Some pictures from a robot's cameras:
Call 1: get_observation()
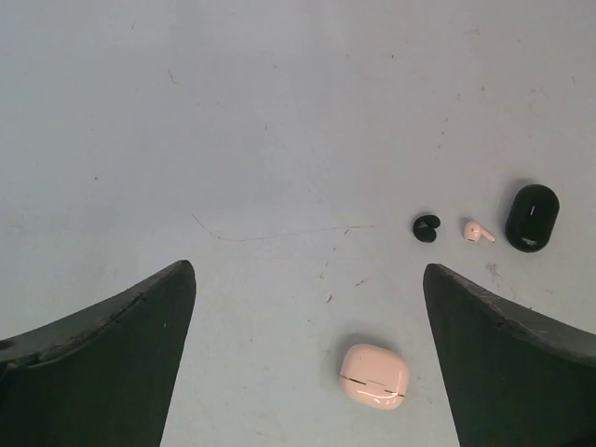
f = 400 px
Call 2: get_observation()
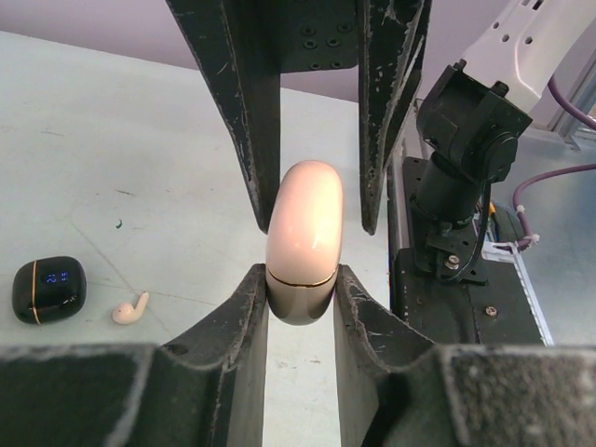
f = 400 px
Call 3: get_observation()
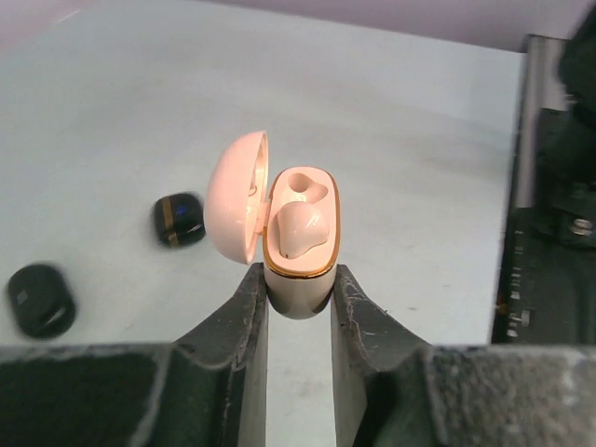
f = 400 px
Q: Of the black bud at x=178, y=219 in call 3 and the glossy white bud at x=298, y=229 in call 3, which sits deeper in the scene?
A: Between the black bud at x=178, y=219 in call 3 and the glossy white bud at x=298, y=229 in call 3, the one lying at greater depth is the black bud.
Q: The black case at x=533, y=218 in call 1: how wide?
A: The estimated width of the black case at x=533, y=218 in call 1 is 0.040m.
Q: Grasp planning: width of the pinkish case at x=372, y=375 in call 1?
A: A gripper closing on the pinkish case at x=372, y=375 in call 1 needs an opening of about 0.054m.
